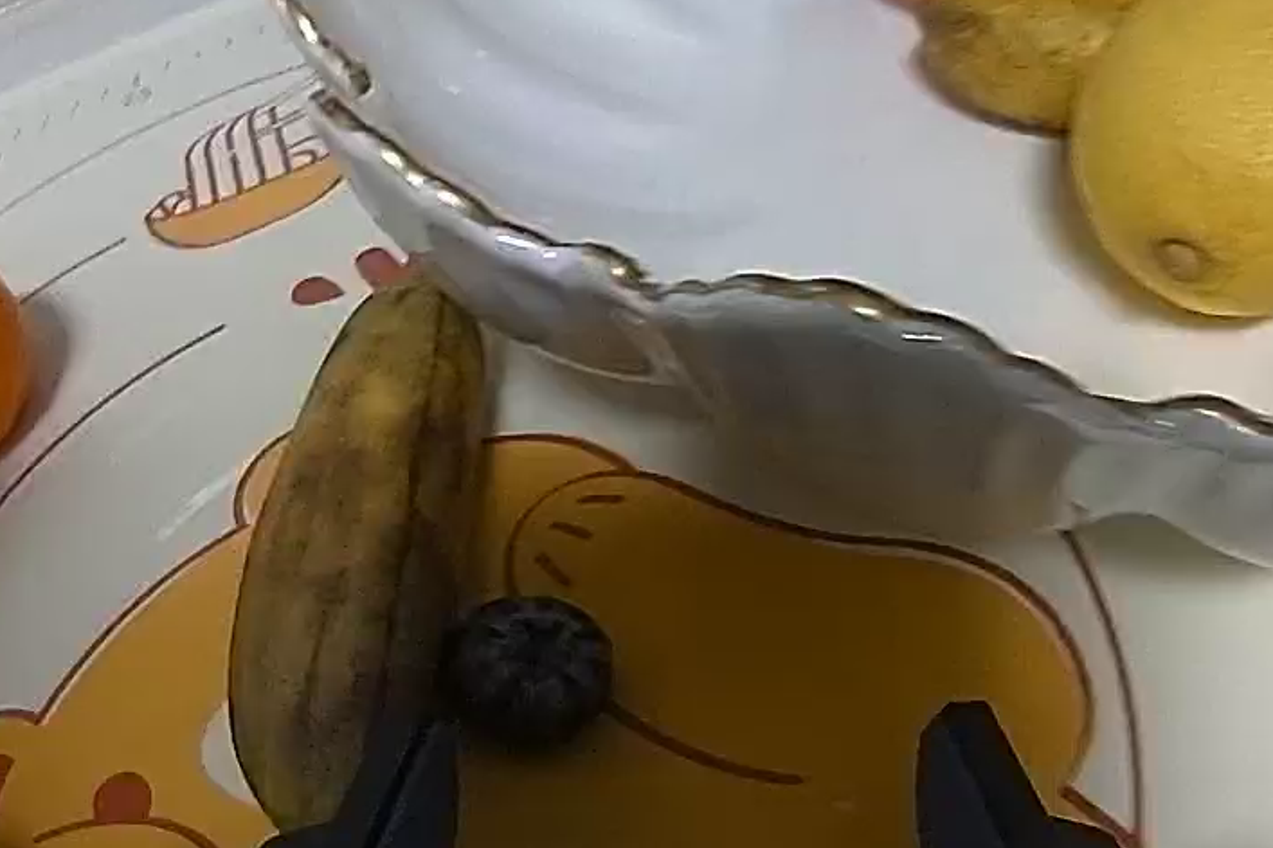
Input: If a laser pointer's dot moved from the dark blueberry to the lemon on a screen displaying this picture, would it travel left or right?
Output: Right
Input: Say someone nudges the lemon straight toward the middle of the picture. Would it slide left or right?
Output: Left
